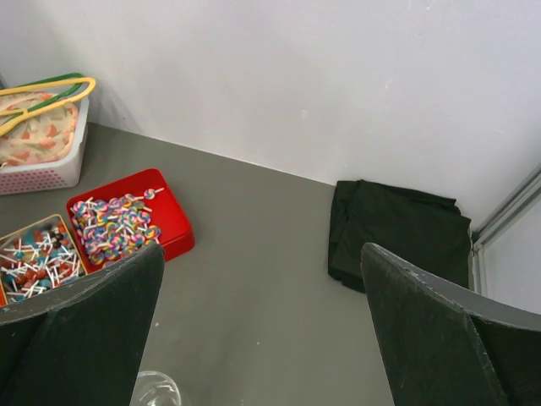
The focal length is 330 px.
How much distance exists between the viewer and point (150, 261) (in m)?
0.13

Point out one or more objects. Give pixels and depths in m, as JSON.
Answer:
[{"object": "red tray", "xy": [174, 216], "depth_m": 0.669}, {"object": "black cloth", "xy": [397, 233], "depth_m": 0.622}]

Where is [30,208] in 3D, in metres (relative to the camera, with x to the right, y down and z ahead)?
(-0.491, 0.006, 0.669)

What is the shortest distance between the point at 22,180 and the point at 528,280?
36.38 inches

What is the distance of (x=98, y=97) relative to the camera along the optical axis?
770 mm

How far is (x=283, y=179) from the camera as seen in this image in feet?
2.46

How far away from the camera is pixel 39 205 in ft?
2.21

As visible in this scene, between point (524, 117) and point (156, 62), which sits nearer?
point (524, 117)

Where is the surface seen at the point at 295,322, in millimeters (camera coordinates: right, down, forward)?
(42, 195, 553)

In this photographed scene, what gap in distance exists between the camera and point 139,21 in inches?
23.29

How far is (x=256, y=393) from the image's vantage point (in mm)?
486

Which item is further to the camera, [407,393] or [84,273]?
[84,273]

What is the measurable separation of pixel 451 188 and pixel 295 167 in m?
0.32

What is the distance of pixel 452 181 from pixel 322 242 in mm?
278

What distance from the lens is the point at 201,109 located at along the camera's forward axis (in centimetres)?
70.3

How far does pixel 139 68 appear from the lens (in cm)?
67.0

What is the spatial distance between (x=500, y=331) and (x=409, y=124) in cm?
57.9

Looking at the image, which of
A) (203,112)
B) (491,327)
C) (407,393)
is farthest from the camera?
(203,112)
